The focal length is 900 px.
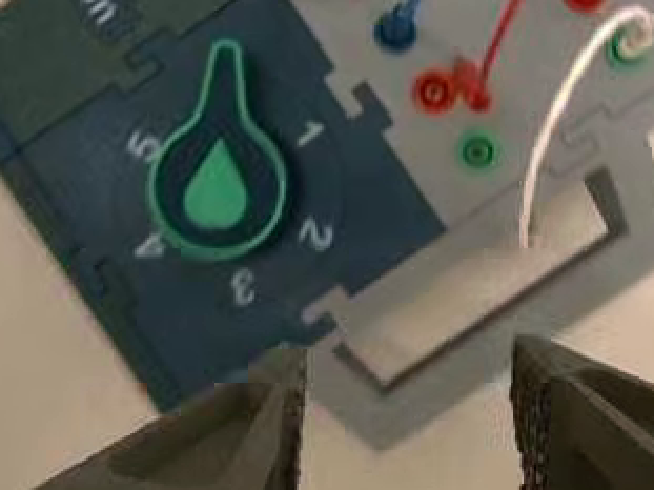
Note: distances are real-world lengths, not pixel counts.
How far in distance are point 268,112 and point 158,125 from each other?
35mm

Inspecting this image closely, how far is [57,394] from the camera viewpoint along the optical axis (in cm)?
37.8

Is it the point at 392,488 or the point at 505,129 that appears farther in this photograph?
the point at 392,488

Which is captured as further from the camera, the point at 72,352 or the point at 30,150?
the point at 72,352

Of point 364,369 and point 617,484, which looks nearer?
point 617,484

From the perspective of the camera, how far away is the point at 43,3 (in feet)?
0.940

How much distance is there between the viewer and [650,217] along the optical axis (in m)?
0.273

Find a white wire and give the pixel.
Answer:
(547, 129)

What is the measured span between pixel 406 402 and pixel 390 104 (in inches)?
3.69

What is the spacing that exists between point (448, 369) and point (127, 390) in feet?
0.511

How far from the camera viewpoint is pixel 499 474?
36.4 cm

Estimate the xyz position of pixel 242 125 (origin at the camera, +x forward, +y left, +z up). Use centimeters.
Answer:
(26.2, 2.4, 3.5)

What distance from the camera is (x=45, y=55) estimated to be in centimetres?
28.7

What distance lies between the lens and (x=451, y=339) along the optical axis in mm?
299

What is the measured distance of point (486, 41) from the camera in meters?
0.276

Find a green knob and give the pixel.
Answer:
(221,181)

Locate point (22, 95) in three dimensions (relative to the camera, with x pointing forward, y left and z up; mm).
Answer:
(288, 97, 48)

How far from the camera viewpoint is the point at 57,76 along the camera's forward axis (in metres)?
0.287

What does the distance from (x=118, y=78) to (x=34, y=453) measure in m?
0.179
